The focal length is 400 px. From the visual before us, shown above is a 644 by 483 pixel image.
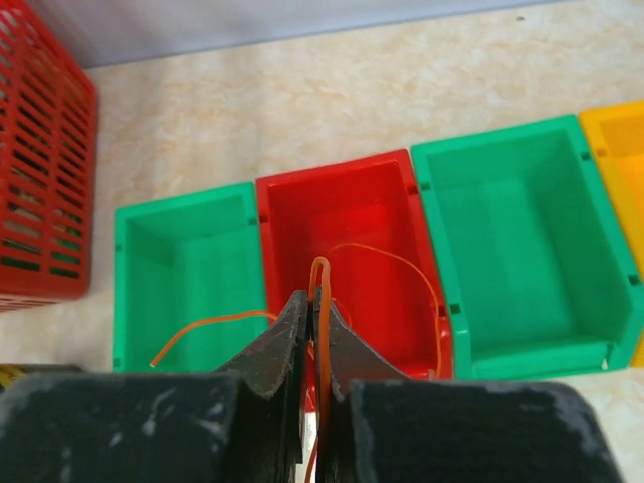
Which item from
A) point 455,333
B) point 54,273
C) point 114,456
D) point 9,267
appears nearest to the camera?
point 114,456

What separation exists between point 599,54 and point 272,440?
47.5 centimetres

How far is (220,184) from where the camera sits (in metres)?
0.41

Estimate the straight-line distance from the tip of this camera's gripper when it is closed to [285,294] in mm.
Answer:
145

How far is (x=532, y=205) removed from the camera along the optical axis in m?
0.34

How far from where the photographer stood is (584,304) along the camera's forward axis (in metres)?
0.30

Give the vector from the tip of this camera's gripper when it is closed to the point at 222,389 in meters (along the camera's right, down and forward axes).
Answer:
(-0.005, -0.008, -0.116)

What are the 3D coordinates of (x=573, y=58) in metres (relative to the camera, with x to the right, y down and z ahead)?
(0.245, -0.181, 0.380)

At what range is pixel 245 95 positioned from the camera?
43.0 centimetres

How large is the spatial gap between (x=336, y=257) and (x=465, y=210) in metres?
0.12

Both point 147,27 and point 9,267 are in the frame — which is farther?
point 147,27

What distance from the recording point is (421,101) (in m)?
0.39

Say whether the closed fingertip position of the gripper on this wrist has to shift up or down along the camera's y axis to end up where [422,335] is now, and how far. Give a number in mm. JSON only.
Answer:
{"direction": "down", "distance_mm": 52}

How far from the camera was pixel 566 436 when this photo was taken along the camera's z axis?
31 millimetres

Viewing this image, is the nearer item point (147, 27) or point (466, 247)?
point (466, 247)

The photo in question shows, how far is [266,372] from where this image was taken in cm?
7.5

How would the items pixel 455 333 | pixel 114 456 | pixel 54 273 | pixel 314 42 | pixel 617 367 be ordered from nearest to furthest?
pixel 114 456 < pixel 455 333 < pixel 617 367 < pixel 54 273 < pixel 314 42

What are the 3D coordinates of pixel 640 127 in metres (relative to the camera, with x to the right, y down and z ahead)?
(0.240, -0.089, 0.294)

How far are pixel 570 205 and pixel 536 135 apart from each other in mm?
59

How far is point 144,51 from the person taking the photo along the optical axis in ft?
1.56

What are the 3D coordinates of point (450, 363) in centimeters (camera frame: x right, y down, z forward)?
(8.7, 8.1, 26.7)

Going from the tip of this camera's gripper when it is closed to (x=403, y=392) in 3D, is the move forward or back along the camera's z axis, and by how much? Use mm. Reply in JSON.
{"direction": "back", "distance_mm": 116}

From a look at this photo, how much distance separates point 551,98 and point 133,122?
0.44 m

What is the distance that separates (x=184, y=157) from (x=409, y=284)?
26.9 centimetres

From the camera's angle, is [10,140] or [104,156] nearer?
[10,140]

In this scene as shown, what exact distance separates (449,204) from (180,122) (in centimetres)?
30.0

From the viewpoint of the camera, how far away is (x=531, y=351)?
0.28 meters
